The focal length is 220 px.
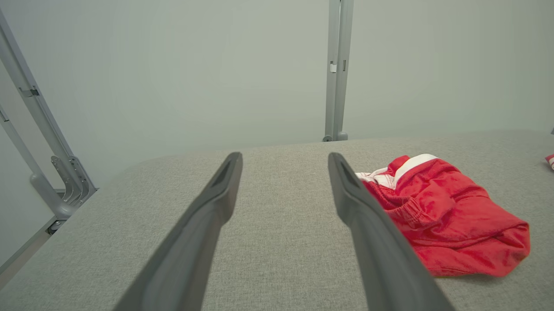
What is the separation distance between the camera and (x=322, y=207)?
0.306 metres

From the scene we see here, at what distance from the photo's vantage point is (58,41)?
0.600m

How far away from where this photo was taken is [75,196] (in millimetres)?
859

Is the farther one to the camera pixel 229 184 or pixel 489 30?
pixel 489 30

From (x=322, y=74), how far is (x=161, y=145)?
0.626m

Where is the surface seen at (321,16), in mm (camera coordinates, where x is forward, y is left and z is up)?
(611, -132, 408)

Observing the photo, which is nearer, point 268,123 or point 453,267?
point 453,267

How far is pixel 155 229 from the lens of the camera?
0.976ft

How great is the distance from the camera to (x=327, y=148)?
467 mm

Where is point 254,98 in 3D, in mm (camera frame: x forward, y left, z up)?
(723, 77, 193)

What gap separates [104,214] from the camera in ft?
1.115

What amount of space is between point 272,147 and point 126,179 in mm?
305

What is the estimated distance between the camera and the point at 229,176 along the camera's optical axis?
0.088 m

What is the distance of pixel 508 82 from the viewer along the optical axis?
0.727 meters

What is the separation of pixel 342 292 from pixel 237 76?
0.641m

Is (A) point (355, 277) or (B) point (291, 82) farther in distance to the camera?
(B) point (291, 82)

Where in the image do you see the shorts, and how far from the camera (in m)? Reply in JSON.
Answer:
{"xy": [441, 216], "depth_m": 0.214}

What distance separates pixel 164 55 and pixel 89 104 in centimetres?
32.4
